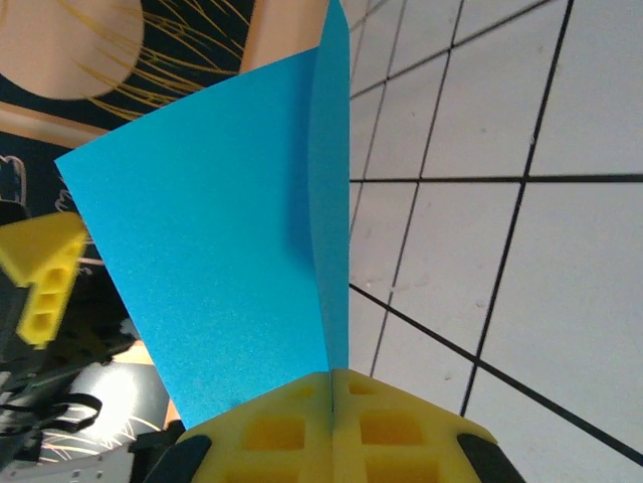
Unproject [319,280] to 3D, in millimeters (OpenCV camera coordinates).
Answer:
(0, 9, 105)

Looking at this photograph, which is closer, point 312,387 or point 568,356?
point 312,387

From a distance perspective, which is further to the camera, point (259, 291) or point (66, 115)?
point (66, 115)

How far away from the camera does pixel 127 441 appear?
714 mm

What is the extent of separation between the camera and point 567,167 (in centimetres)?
18.5

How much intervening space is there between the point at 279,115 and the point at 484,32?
0.759 ft

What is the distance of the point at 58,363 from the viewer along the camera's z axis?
0.222 m

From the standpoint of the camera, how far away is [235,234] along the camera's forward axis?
10.6 cm

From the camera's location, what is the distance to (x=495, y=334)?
0.676 feet

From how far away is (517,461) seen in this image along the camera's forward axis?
0.180 meters

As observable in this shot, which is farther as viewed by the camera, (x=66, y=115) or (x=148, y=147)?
(x=66, y=115)

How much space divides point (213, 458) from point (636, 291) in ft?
0.535

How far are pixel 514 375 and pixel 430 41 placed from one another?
265 mm

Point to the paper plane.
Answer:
[231,242]

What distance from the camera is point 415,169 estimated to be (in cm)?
30.7

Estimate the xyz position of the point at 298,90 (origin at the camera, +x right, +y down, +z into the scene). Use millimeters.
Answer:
(-5, -37, 95)

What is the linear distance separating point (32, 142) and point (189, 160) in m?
0.677

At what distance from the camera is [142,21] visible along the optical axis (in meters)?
0.641
